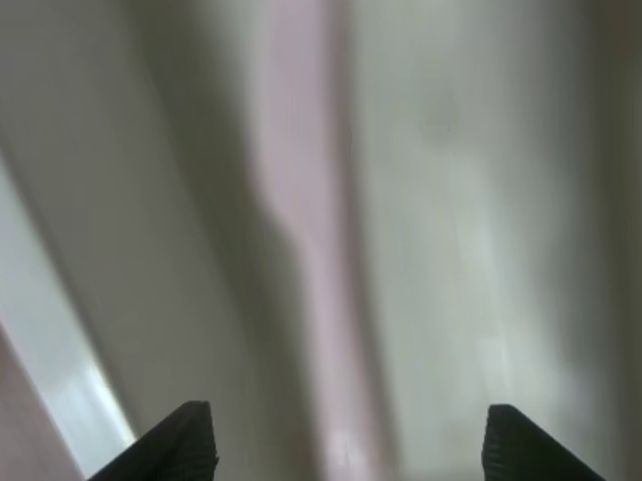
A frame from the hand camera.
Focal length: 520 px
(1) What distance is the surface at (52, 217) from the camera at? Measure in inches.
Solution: 4.6 inches.
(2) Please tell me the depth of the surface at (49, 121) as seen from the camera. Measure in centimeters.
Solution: 11.9 centimeters.
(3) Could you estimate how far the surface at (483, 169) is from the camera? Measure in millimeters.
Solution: 132 millimeters.
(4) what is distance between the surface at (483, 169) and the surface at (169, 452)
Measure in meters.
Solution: 0.098 meters.
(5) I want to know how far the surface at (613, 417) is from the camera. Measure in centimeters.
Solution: 15.0 centimeters.
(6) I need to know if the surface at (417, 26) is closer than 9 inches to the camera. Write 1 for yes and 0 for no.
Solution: 1
